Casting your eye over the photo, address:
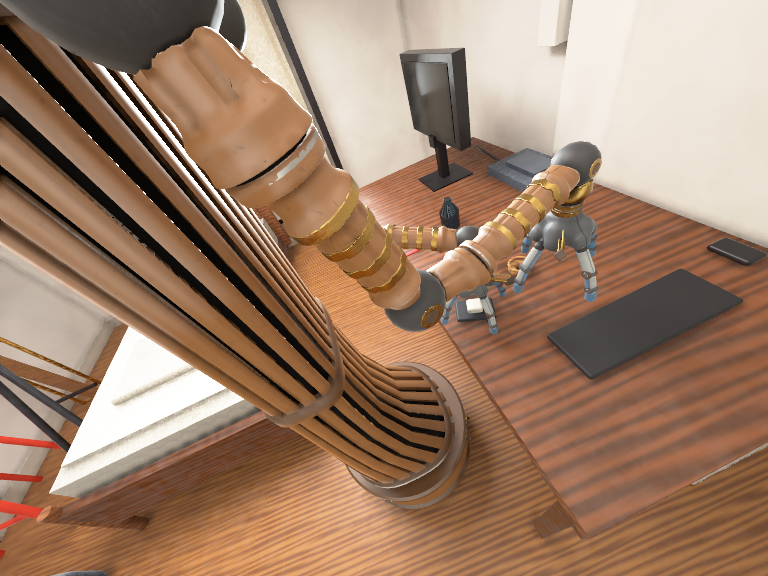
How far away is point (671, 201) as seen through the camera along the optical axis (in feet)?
3.36

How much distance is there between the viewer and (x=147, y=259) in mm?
332

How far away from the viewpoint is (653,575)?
0.95m

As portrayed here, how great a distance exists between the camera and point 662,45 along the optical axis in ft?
2.82

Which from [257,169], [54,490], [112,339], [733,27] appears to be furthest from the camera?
[112,339]

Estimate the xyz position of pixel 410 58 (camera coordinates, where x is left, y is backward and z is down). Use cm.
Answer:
(-13.3, -139.5, -115.5)

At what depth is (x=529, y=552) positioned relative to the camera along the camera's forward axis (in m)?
1.07

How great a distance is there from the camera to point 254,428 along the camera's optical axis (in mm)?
1297

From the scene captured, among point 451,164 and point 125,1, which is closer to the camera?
point 125,1

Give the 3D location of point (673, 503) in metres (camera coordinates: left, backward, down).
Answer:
(-1.094, -1.048, 0.815)

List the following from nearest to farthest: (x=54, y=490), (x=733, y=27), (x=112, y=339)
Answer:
1. (x=733, y=27)
2. (x=54, y=490)
3. (x=112, y=339)

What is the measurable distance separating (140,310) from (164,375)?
1394mm

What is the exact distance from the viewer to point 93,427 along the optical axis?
4.520 ft

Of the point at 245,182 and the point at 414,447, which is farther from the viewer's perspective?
the point at 414,447

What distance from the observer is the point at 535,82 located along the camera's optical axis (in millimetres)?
1411

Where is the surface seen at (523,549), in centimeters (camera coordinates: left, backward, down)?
(-54.2, -107.8, 101.7)

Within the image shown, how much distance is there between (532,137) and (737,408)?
1.49 metres

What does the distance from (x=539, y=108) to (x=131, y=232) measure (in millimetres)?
1816

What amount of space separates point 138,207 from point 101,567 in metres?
2.30

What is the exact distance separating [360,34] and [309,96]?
2.138ft

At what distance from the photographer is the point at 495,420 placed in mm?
1405

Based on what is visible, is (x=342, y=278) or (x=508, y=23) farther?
(x=342, y=278)

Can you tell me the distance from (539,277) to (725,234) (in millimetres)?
582
